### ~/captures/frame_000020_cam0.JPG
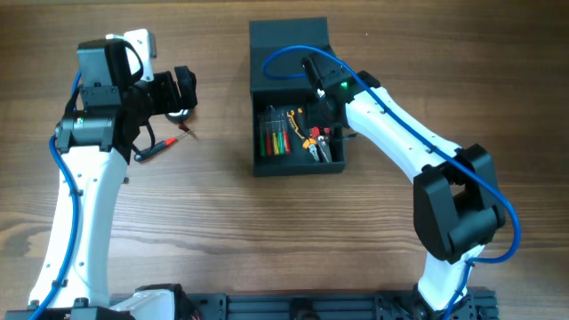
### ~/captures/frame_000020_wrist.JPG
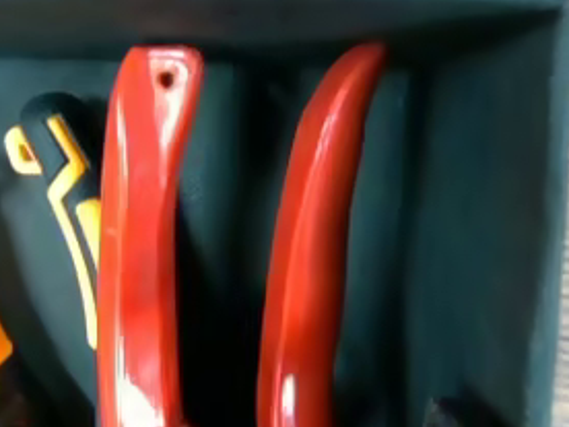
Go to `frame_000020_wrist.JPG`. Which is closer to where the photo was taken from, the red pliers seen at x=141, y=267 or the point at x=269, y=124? The red pliers seen at x=141, y=267
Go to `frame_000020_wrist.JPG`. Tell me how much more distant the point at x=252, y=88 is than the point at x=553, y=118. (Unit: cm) 5.1 cm
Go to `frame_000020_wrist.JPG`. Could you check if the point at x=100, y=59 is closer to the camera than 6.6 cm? No
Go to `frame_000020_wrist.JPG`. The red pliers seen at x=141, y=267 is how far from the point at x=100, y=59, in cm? 5.3 cm
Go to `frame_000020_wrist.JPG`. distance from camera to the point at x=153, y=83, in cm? 10.9 cm
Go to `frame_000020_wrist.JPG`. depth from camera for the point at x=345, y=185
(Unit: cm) 11.2 cm
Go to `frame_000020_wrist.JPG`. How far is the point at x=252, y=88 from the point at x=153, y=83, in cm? 3.1 cm
